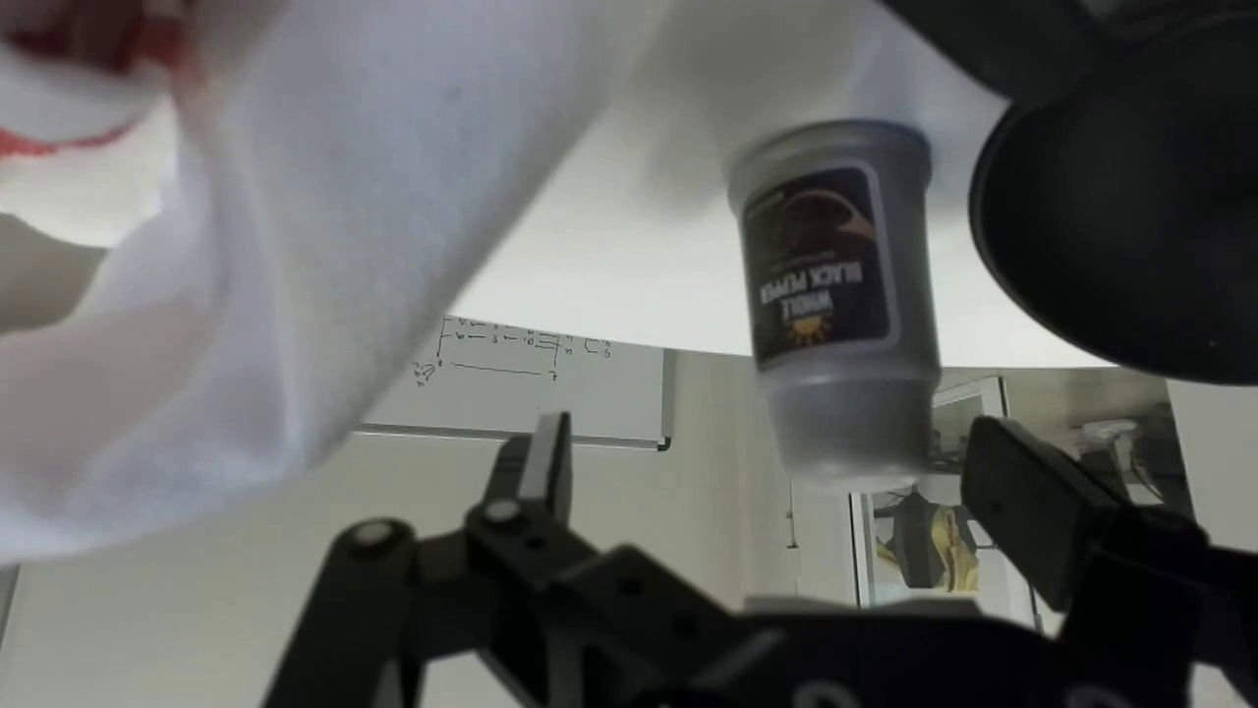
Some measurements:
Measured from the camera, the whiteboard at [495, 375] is 1394 millimetres away.
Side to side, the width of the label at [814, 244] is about 29 millimetres.
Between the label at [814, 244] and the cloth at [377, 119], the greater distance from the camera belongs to the label.
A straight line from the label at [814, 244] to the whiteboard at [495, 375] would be 1284 millimetres long.
